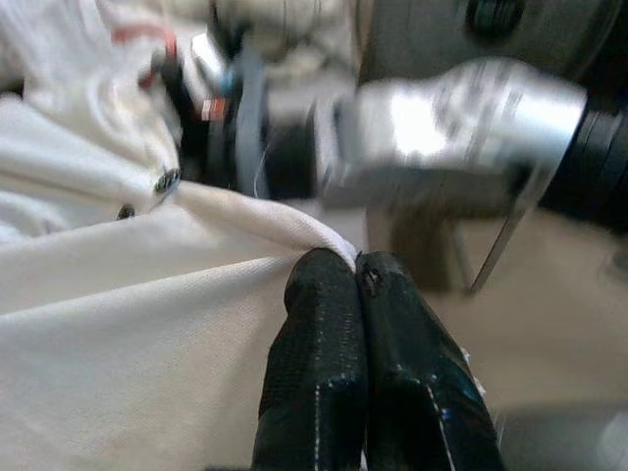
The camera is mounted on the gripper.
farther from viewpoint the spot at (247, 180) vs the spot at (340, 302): The spot at (247, 180)
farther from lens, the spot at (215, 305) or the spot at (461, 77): The spot at (461, 77)
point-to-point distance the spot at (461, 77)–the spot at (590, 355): 90 cm
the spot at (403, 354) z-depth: 6 cm
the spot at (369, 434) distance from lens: 6 cm
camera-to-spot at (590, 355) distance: 84 cm
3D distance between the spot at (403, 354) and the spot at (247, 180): 13 cm
